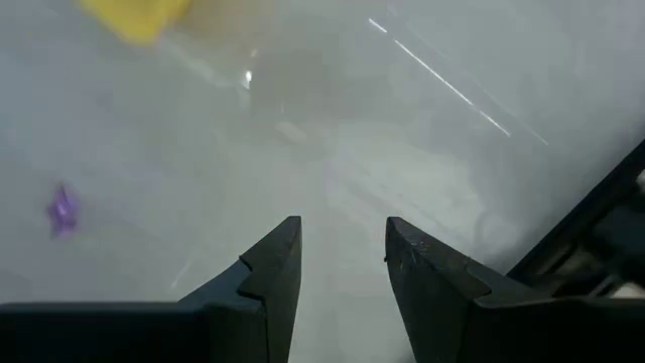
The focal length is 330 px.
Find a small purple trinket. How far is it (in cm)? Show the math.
Location: (63, 207)
Endpoints: (58, 187), (67, 233)
Apparent size = sqrt((67 - 58)^2 + (233 - 187)^2) = 47 px
Real size: about 3.8 cm
Depth = focal length * real size / apparent size = 330 * 3.8 / 47 = 26.7 cm
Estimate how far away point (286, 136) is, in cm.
23.7
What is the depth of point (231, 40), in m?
0.213
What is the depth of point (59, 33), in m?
0.210
